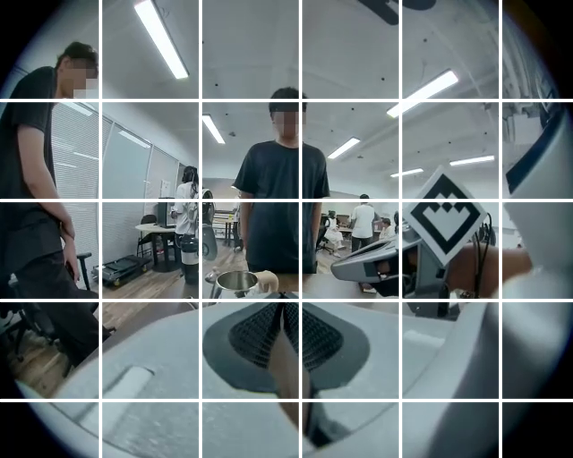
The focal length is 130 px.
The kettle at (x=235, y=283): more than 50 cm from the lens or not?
No.
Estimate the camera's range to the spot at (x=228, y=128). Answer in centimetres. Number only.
355
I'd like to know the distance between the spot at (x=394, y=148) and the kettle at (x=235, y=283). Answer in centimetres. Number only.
515
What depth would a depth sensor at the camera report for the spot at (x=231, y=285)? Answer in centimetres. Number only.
31
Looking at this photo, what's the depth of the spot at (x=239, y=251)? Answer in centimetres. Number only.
348
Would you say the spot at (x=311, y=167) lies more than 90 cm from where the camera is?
No.
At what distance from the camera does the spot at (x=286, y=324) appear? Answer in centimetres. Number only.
10
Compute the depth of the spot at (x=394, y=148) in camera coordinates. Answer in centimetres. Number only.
307
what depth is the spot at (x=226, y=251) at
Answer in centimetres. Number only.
334
